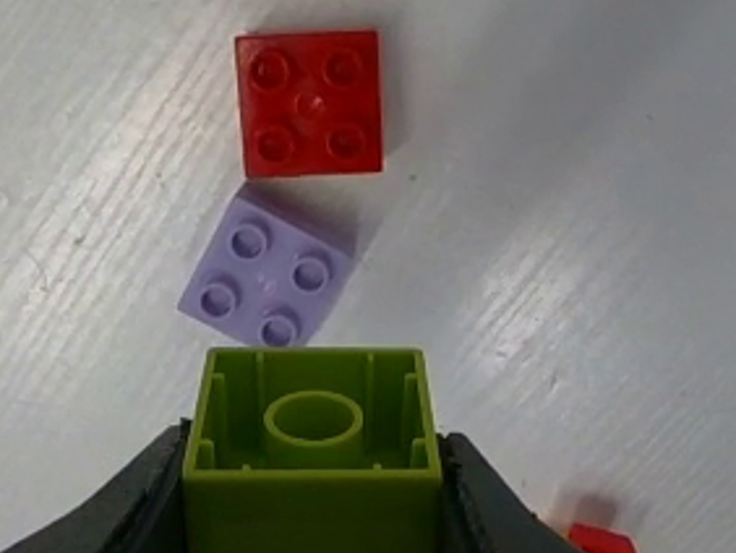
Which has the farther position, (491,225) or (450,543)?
(491,225)

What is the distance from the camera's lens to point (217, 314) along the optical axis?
239 millimetres

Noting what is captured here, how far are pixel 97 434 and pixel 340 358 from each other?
0.14 m

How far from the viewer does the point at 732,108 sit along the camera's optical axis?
0.806 feet

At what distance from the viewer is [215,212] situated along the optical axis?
254 mm

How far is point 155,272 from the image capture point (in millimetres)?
258

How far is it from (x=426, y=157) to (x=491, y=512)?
0.500 feet

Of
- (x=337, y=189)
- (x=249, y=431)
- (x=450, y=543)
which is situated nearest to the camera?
(x=450, y=543)

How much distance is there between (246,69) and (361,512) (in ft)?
0.42

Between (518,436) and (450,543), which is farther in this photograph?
(518,436)

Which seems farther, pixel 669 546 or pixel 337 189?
pixel 669 546

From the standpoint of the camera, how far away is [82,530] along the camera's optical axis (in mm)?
100

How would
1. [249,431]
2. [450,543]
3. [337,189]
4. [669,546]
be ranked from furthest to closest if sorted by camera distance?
1. [669,546]
2. [337,189]
3. [249,431]
4. [450,543]

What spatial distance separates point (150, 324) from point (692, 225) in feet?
0.45

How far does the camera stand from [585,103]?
0.806 feet

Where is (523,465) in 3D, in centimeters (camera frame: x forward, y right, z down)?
(27.0, 4.1, 5.1)

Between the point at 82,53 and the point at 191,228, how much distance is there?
0.160 ft

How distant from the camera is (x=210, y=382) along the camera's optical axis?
14.0cm

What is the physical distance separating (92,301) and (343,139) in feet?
0.26

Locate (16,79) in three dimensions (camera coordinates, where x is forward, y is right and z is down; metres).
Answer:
(0.246, -0.084, -0.047)

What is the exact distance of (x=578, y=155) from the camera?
24.9cm

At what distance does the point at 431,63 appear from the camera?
24.4 centimetres

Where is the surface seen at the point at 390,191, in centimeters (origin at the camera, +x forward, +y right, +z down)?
(25.2, 0.5, -2.0)
